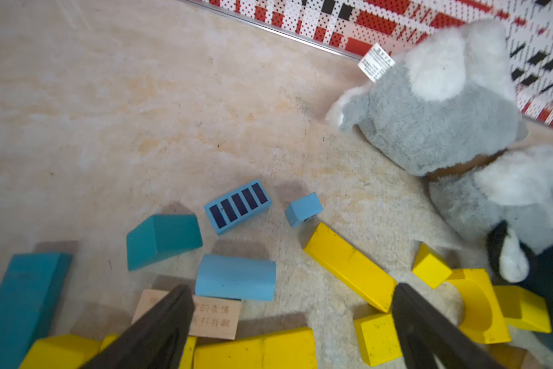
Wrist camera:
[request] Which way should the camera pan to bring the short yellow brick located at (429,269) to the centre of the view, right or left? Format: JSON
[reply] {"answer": "right"}
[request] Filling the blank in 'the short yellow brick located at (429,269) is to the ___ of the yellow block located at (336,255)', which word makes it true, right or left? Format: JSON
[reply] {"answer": "right"}
